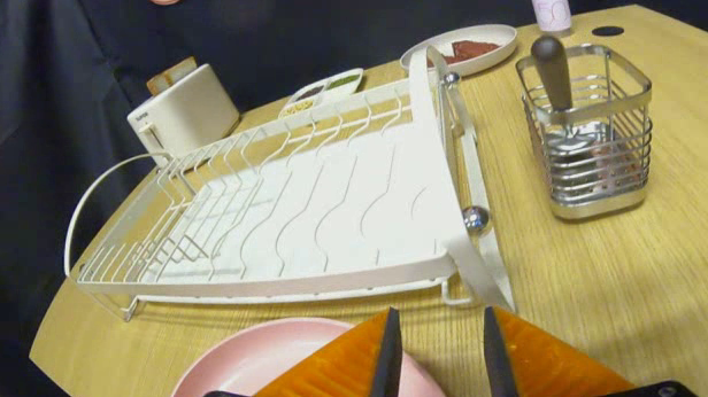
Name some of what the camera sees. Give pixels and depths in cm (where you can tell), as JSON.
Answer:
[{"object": "white dish rack", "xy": [308, 216], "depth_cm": 35.9}, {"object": "pink plate", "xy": [262, 359], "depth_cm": 23.5}, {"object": "white toaster", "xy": [184, 110], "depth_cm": 58.8}, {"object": "spoon", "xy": [555, 78], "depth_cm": 12.2}, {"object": "wire basket", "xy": [590, 141]}]

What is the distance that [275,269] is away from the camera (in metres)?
0.320

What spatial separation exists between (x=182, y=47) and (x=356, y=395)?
1.007 m

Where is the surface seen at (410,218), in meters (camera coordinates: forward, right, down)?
(0.300, 0.045, 0.019)

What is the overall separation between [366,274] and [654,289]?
163 millimetres

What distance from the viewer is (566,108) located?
0.496 ft

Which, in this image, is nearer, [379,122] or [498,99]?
[498,99]

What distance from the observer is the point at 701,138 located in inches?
8.10

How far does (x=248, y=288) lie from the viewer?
0.230 meters

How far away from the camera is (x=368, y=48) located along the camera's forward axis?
74.2cm

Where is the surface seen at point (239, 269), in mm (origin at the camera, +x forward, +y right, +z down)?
(338, -109, 76)

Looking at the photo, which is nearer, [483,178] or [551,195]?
[551,195]

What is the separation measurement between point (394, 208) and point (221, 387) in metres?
0.220

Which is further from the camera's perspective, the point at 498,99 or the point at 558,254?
the point at 498,99

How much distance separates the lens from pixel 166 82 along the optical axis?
1.947 ft

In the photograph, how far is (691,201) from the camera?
0.178 meters

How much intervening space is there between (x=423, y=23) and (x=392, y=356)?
73.5 cm

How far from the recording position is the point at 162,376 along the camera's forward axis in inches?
10.51
